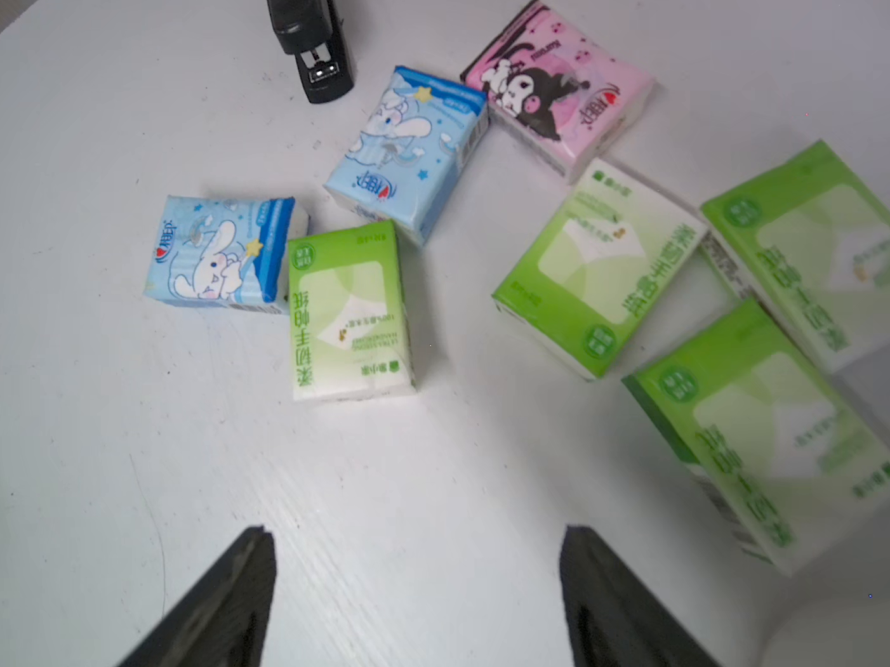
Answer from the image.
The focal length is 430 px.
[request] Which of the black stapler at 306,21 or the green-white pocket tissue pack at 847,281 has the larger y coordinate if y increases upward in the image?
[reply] The black stapler.
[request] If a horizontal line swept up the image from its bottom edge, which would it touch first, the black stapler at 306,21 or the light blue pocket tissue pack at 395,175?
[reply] The light blue pocket tissue pack.
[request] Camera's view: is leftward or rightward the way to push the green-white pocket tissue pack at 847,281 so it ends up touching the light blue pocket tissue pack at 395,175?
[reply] Leftward.
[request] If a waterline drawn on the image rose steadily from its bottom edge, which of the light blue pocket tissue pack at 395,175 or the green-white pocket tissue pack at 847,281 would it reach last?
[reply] The light blue pocket tissue pack.
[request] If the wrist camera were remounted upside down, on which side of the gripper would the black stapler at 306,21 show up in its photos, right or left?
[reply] Right.
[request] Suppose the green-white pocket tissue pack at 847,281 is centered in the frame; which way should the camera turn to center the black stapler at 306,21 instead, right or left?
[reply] Left.
